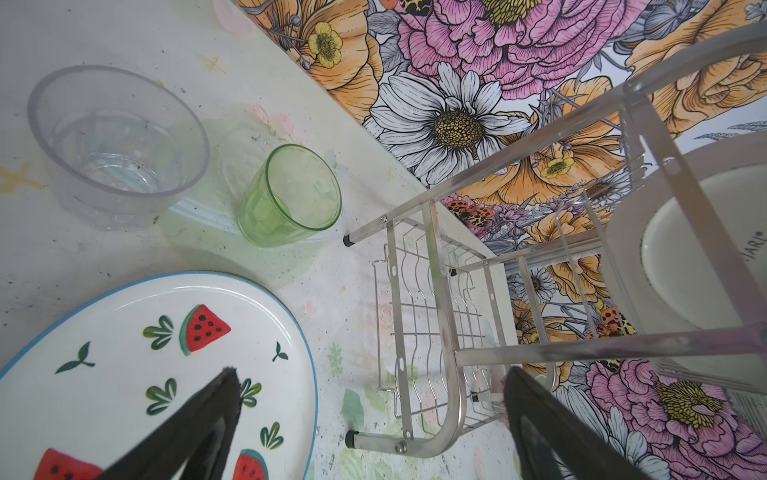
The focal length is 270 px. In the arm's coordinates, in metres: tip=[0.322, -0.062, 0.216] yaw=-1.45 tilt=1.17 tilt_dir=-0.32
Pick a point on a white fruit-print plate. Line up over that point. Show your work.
White fruit-print plate: pixel (136, 353)
Where the gripper would land: (190, 394)
Offset right in the image ~ -0.047 m
Offset up in the image ~ 0.023 m
Image right, in the arm's axes = (cos(yaw), sin(yaw)) = (cos(-1.45), sin(-1.45)) = (0.121, -0.993)
Image up, in the arm's axes = (-sin(yaw), cos(yaw)) = (0.993, 0.121)
Move = offset right * image right + offset up * image up = -0.047 * (0.121, -0.993) + 0.023 * (0.993, 0.121) = (0.017, 0.049) m
New position = tip + move = (0.322, -0.062) + (0.017, 0.049) = (0.339, -0.013) m
Length of the move = sqrt(0.017**2 + 0.049**2) = 0.052 m
Already lined up (within 0.02 m)? 0.052 >= 0.02, so no
